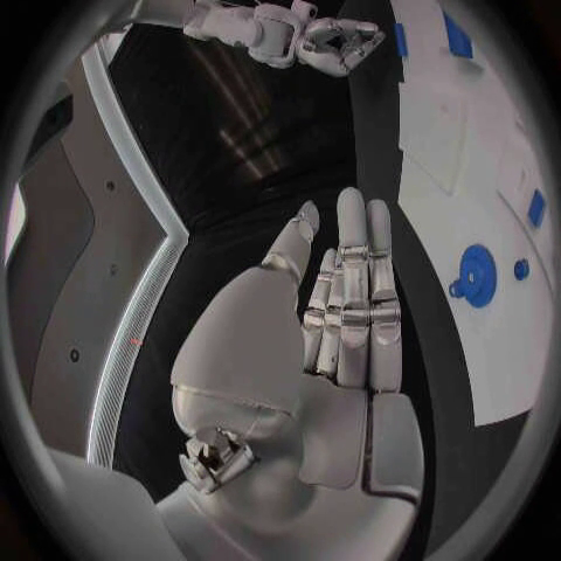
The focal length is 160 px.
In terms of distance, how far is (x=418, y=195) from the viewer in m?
0.217

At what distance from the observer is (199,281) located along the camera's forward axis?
4.157 feet

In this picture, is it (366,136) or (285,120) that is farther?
(285,120)

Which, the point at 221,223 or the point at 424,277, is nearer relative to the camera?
the point at 424,277

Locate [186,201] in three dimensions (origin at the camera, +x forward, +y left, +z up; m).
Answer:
(1.497, 1.070, 0.704)

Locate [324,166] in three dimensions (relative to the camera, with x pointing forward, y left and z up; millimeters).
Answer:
(1052, -306, 682)

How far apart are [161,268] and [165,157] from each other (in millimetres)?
930

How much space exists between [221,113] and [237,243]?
844 mm

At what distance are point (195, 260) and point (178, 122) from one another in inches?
41.39

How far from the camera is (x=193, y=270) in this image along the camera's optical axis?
1.382 metres

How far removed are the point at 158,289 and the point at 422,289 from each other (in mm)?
1972

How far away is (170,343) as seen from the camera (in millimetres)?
1075

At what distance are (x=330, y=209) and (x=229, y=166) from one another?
87.9 centimetres

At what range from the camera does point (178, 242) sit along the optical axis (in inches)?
64.08

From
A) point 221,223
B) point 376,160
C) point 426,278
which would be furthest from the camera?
point 221,223

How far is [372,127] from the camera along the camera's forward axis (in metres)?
0.346

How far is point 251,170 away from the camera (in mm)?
1180

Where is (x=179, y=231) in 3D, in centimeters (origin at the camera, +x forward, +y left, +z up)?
(164.0, 123.9, 46.9)

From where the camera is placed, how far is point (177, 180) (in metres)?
1.327

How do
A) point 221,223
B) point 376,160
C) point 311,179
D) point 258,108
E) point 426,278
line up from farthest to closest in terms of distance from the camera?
point 221,223 → point 311,179 → point 258,108 → point 376,160 → point 426,278

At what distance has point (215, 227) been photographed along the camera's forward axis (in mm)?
1615

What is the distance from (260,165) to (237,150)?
20.7 centimetres

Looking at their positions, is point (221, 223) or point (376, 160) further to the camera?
point (221, 223)
